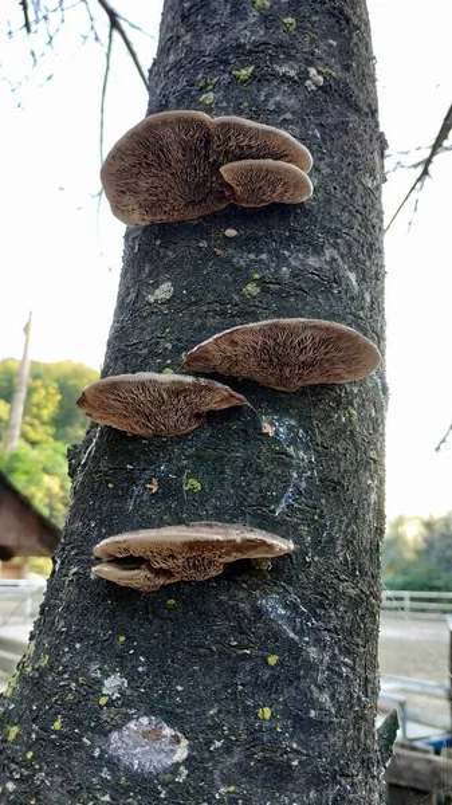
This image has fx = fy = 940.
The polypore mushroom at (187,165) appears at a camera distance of 71.7 centimeters.
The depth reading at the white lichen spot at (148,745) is 56.9 centimeters.
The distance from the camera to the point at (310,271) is 71.3 centimeters.
